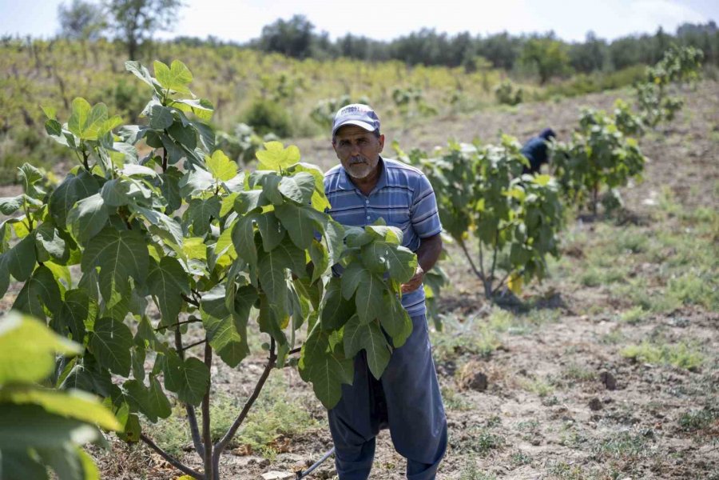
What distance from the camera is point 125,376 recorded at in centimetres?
214

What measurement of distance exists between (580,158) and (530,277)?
3904 mm

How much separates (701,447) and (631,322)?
2208 millimetres

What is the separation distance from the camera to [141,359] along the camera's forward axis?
2.25 m

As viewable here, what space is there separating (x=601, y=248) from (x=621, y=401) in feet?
13.2

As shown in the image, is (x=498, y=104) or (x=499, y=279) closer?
(x=499, y=279)

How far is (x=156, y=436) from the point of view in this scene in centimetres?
345

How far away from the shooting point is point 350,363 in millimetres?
2311

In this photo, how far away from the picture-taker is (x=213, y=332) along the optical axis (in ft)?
7.05

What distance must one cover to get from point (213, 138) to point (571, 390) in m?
2.87

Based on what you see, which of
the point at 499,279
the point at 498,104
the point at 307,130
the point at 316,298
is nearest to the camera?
the point at 316,298

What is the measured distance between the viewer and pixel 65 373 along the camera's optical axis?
84.9 inches

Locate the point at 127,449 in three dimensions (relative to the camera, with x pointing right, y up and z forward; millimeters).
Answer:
(-1078, -970, 3250)

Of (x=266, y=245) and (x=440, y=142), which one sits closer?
(x=266, y=245)

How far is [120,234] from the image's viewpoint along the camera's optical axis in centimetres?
192

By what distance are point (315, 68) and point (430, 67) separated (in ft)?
37.1

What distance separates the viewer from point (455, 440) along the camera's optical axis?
3.61 metres

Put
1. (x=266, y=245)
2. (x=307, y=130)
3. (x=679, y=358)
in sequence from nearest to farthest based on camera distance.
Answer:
(x=266, y=245)
(x=679, y=358)
(x=307, y=130)

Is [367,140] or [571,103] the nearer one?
[367,140]

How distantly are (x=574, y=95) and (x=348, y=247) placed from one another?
2452 cm

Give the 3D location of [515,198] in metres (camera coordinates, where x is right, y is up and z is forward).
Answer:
(1.42, 0.37, 6.36)

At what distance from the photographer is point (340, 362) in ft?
7.53

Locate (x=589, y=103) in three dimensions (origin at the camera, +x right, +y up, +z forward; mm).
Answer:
(6604, 3903, 20047)
